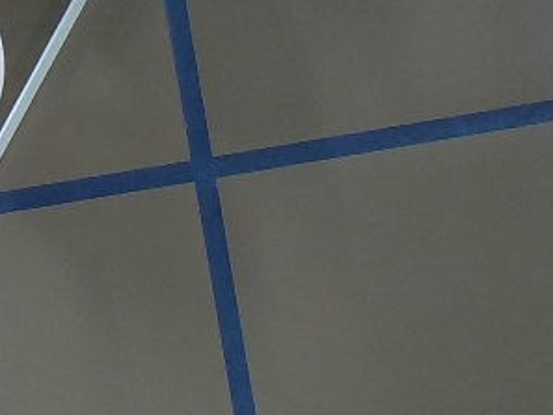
(1) how far the spot at column 548, row 149 from the spot at column 108, row 121
Report lengths in cm. A rough figure will do.
Solution: 20 centimeters.
(2) What's the range from the camera to the spot at column 148, row 160? Report lengths in cm. A rough figure will do.
Solution: 40 centimeters.
(3) How far does the camera sit from the spot at column 512, row 80? Report lengths in cm. A rough figure will do.
Solution: 41 centimeters.
